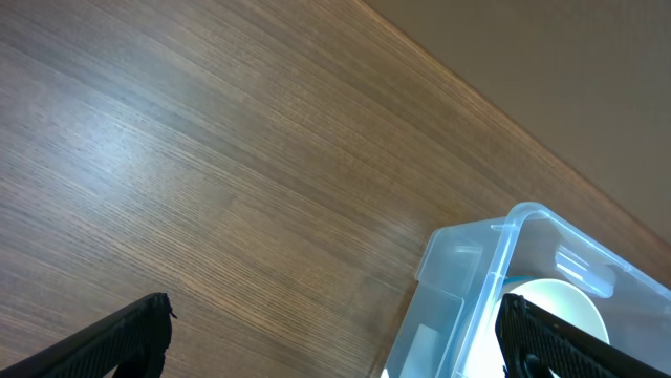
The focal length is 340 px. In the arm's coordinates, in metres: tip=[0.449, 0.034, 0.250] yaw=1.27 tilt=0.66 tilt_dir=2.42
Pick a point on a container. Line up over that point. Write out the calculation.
Container: at (527, 245)
Spot straight below the gripper: (255, 257)
Error right in the picture ≈ 0.276 m
Error up in the picture ≈ 0.015 m
Picture right, in the arm's axes = (cos(yaw), sin(yaw)) = (cos(1.27), sin(1.27)) = (0.296, 0.955)
Picture up, in the arm's axes = (-sin(yaw), cos(yaw)) = (-0.955, 0.296)
Move = error right × picture right + error up × picture up = 0.276 × (0.296, 0.955) + 0.015 × (-0.955, 0.296) = (0.067, 0.268) m
New position = tip + move = (0.449, 0.034) + (0.067, 0.268) = (0.516, 0.302) m
Length of the move = √(0.067² + 0.268²) = 0.276 m
Lined up to begin with (within 0.02 m)? 0.276 ≥ 0.02, so no
